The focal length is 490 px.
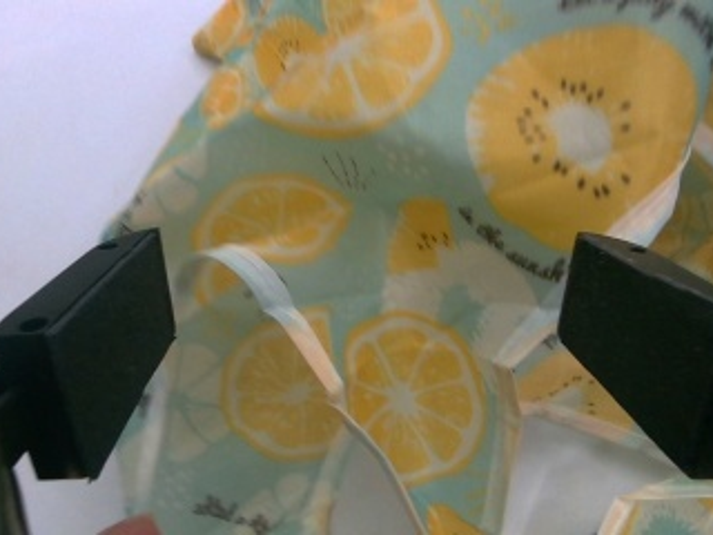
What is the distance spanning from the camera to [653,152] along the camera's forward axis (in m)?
0.119

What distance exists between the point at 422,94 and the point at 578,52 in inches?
1.52

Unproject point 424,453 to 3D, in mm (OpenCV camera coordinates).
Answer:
(21, 58, 151)

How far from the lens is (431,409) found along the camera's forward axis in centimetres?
15.1

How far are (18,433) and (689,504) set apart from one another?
0.199 m

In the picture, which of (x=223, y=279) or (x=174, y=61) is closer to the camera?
(x=223, y=279)

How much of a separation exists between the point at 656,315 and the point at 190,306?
5.06 inches

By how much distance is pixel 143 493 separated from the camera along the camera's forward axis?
13.4cm

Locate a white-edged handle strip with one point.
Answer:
[275, 302]

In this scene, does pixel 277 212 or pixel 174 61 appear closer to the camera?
pixel 277 212

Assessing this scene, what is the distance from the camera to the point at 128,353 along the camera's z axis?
0.081 meters

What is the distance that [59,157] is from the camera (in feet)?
0.777

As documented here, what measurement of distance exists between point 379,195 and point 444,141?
0.025 m

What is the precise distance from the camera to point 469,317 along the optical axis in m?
0.149

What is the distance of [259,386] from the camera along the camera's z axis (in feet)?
0.567

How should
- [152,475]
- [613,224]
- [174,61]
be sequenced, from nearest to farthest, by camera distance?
[613,224] → [152,475] → [174,61]

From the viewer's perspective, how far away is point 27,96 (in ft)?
0.849

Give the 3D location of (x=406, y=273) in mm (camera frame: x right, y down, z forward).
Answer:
(15, 2, 149)
